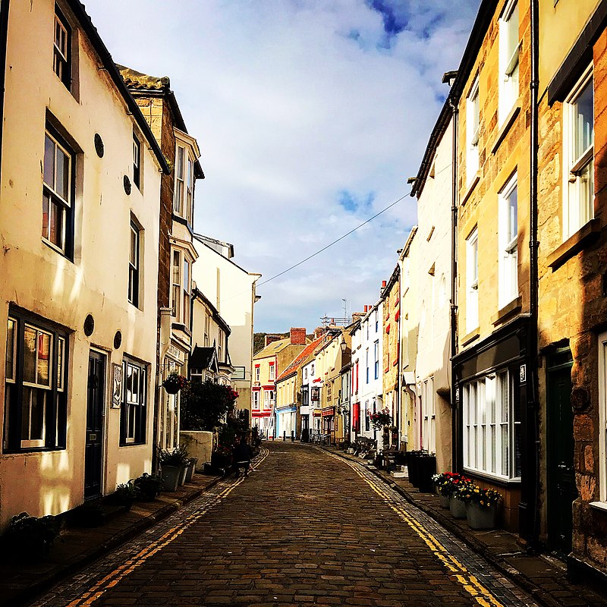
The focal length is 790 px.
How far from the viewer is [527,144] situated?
1134 centimetres

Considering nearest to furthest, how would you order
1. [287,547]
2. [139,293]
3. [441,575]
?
[441,575] < [287,547] < [139,293]

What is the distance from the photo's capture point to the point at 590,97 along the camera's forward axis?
9.07 meters

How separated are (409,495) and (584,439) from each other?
404 inches

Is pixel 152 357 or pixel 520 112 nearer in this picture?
pixel 520 112

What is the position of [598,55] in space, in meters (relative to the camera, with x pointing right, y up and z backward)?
(3.08, 2.59, -8.26)

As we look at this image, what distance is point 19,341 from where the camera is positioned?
9.46m

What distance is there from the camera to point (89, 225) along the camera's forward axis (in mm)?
12492

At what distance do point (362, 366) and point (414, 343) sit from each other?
19411 mm

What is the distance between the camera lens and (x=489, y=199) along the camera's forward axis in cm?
1392

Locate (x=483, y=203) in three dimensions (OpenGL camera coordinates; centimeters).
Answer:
(329, 182, -1445)

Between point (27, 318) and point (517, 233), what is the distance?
7.35m

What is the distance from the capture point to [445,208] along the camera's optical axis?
754 inches

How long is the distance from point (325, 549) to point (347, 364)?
44159 millimetres

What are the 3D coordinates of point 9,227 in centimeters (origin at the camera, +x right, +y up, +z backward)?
(-331, 86, -891)

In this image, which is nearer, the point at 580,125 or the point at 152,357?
the point at 580,125

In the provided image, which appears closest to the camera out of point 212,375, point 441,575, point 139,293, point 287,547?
point 441,575

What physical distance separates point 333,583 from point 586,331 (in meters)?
3.82

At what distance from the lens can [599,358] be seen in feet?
26.5

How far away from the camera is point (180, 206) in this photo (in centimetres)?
2320

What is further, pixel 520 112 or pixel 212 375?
pixel 212 375

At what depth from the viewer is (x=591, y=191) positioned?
359 inches

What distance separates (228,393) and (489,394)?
14714mm
